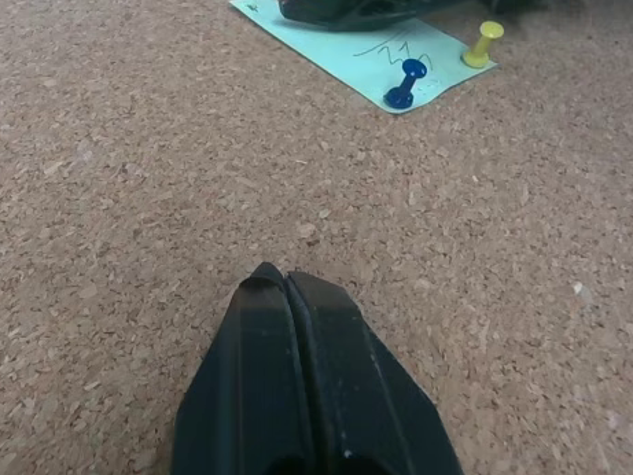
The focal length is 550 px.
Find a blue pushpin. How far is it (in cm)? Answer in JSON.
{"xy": [397, 98], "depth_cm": 15.2}
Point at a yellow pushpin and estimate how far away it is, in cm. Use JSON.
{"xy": [477, 56], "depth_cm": 16.7}
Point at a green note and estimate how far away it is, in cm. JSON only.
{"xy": [367, 59], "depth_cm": 16.7}
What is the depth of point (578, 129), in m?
0.152
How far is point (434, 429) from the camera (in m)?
0.064
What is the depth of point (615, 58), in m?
0.179
